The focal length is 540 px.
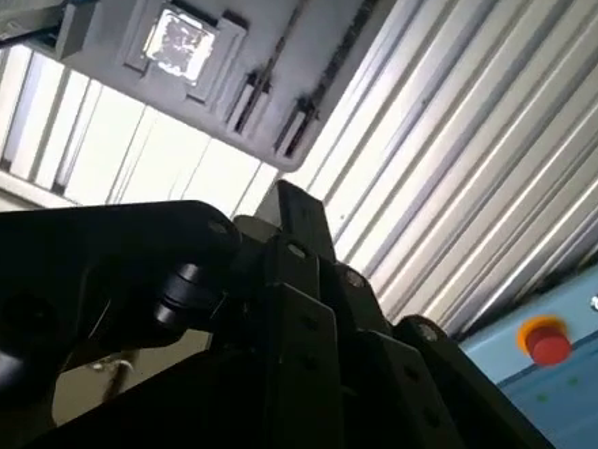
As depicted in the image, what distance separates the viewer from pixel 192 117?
35.1 centimetres

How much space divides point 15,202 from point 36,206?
1.4 centimetres

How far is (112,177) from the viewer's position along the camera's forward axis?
38.0 cm

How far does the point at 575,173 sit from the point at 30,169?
388mm

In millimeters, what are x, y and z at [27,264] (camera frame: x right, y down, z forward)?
(-40, 6, 77)

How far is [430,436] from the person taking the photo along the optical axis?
7.7 cm

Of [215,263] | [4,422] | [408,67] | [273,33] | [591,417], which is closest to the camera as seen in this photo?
[4,422]

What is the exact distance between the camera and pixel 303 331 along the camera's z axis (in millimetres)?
88

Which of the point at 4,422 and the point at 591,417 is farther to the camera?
the point at 591,417

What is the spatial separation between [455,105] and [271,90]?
0.406 ft

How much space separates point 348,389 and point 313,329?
1.3cm

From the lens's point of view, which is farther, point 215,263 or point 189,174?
point 189,174

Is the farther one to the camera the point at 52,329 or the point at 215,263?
the point at 215,263

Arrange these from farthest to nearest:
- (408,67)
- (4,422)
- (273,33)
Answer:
1. (408,67)
2. (273,33)
3. (4,422)

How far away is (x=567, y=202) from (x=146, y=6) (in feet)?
1.04

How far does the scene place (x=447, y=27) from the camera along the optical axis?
0.34m

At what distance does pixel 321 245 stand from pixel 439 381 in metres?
0.04

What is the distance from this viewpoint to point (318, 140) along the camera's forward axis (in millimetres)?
373

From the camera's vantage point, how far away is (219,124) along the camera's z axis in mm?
351

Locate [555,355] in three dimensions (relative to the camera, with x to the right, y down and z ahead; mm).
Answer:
(186, 96, 398)

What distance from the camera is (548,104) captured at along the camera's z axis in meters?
0.36

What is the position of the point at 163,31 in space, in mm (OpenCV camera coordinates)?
(-81, -115, 317)

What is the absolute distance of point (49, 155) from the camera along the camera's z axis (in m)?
0.37
